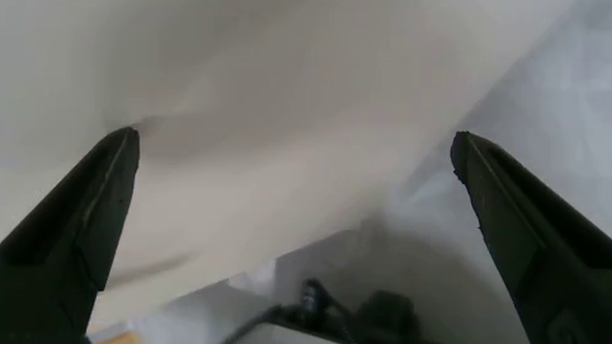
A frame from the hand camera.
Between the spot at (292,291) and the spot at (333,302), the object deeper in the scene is the spot at (292,291).
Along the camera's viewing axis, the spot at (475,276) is 0.634 metres out.
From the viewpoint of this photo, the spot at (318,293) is 0.536 metres away.
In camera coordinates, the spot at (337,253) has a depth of 0.731 metres.
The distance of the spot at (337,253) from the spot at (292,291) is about 0.118 metres.
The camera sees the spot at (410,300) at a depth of 0.666 metres.
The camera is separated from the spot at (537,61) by 0.601 metres.
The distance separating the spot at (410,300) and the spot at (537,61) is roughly 0.392 metres.
